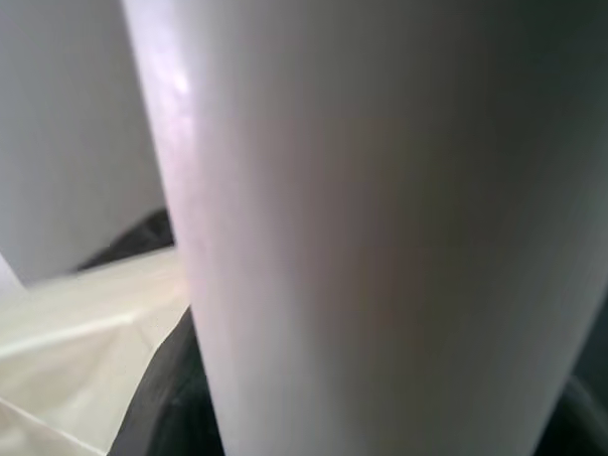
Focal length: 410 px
The estimated depth of point (x=278, y=270) from the camera is 5.0 cm.
Judging by eye, point (x=207, y=423) is 6.3 cm from the camera.
Point (x=424, y=97) sits 4.1 cm from the camera.
